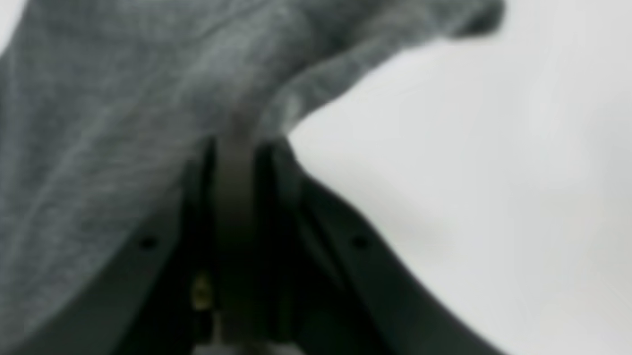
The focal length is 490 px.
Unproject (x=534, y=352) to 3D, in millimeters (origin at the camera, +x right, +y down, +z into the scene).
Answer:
(67, 54, 159)

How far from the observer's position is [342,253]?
81mm

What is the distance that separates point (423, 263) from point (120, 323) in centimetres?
11.6

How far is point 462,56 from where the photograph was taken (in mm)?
171

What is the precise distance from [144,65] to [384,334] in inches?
4.98

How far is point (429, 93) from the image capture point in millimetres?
169

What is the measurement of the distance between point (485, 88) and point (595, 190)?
0.05 m

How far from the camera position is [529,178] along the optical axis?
16.7 centimetres

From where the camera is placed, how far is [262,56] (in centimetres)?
14.7

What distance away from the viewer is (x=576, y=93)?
17.1cm

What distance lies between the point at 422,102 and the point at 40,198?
5.02 inches

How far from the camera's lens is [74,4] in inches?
6.44

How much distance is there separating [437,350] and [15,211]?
140 millimetres

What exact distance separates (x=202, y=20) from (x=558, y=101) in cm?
11.8

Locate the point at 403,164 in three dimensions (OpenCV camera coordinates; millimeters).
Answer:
(28, -4, 166)

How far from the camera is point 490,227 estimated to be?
0.16 m

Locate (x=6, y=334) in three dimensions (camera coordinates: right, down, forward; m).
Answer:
(-0.097, 0.049, 0.141)

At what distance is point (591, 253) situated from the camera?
16.4 cm
